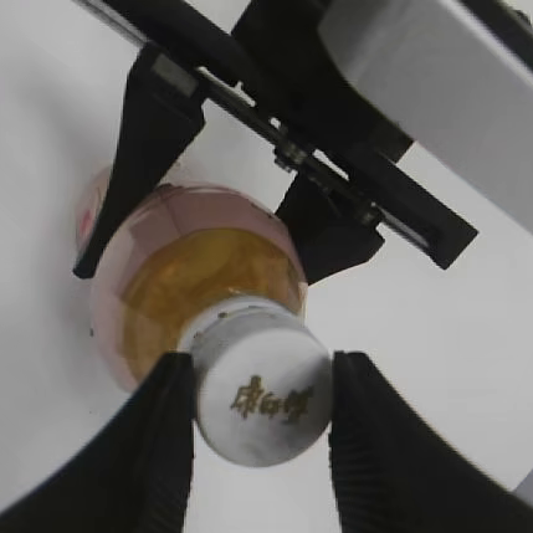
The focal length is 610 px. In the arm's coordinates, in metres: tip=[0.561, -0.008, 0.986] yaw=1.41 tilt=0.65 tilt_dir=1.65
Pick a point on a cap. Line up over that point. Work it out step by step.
Cap: at (262, 400)
Spot straight below the gripper: (265, 403)
Gap right in the image ≈ -0.005 m
Gap up in the image ≈ 0.004 m
Image right, in the arm's axes = (cos(yaw), sin(yaw)) = (cos(1.41), sin(1.41)) = (0.160, 0.987)
Image up, in the arm's axes = (-sin(yaw), cos(yaw)) = (-0.987, 0.160)
Move = gap right · image right + gap up · image up = -0.005 · (0.160, 0.987) + 0.004 · (-0.987, 0.160) = (-0.005, -0.004) m
Target = tip + move = (0.561, -0.008) + (-0.005, -0.004) = (0.556, -0.012) m
Length of the move = √((-0.005)² + (-0.004)²) = 0.006 m
Lined up before moving (within 0.02 m)? 0.006 < 0.02, so yes
